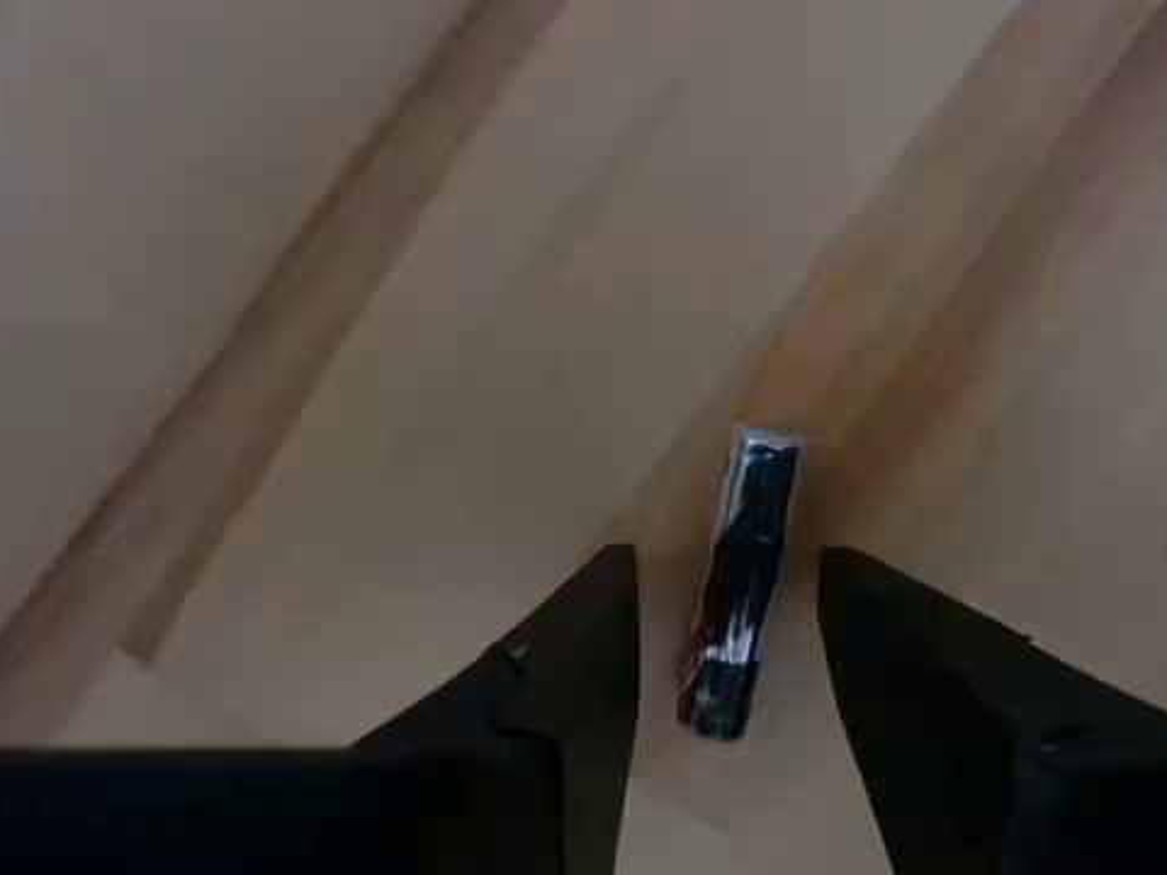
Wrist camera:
Query: What is the true length of the small battery located at <740, 584>, not its size in pixels, in m?
Result: 0.04 m
Query: What's the depth of the small battery located at <740, 584> in this frame, in m?
Result: 0.11 m
